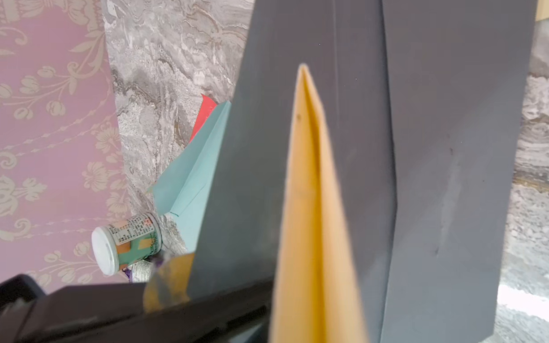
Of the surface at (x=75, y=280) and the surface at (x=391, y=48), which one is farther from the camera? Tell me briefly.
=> The surface at (x=75, y=280) is deeper.
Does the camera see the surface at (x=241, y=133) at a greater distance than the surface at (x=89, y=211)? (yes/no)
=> No.
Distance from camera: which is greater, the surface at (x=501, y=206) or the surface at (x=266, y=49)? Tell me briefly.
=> The surface at (x=501, y=206) is deeper.
